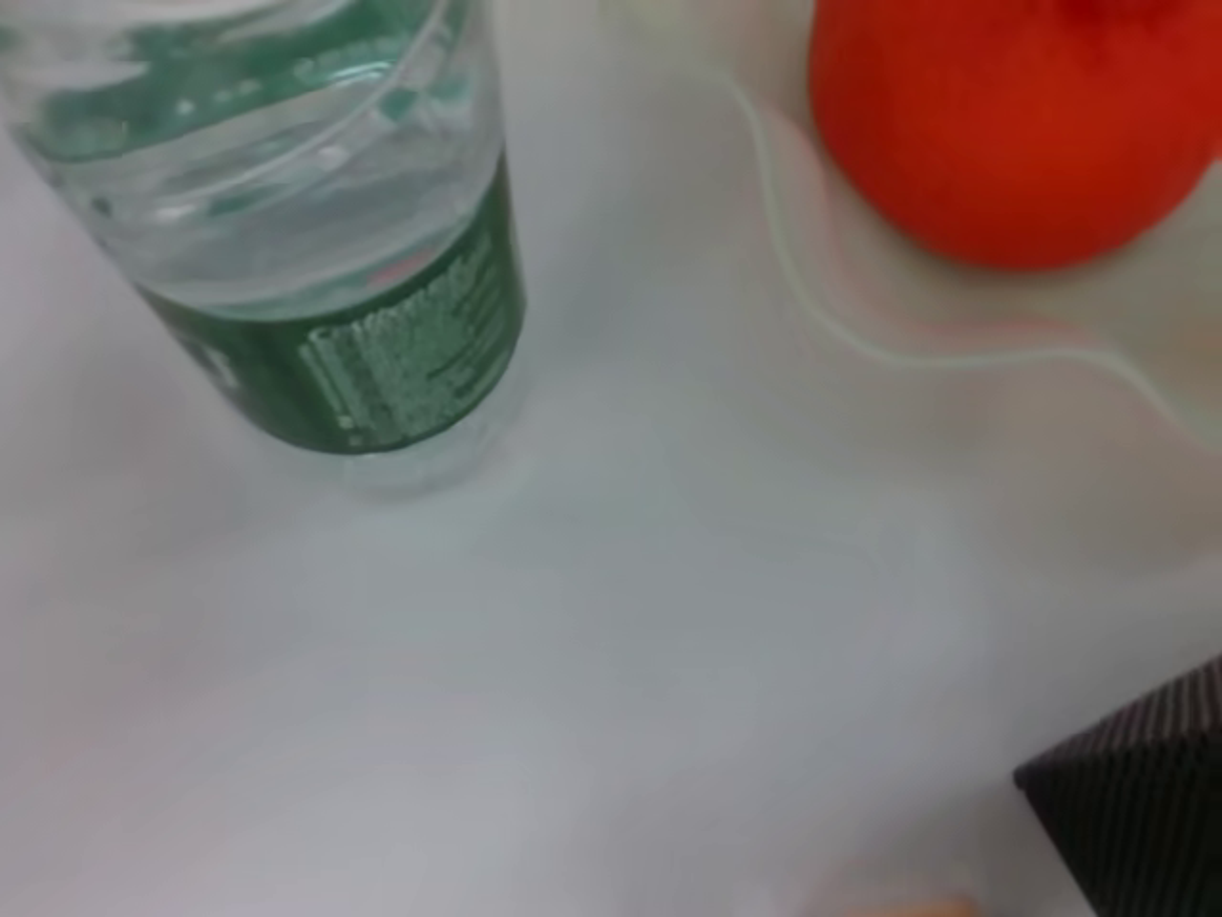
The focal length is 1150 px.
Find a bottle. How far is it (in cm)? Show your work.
Location: (346, 285)
Edge pixels: (83, 227), (510, 227)
Apparent span = 510 − 83 = 427 px
Real span ≈ 6.1 cm
Depth = focal length × real span ÷ apparent span = 1150 × 6.1 ÷ 427 = 16.4 cm
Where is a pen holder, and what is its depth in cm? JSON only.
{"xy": [1148, 782], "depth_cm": 16.7}
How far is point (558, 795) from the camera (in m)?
0.215
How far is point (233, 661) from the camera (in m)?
0.222
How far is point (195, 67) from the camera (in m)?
0.122
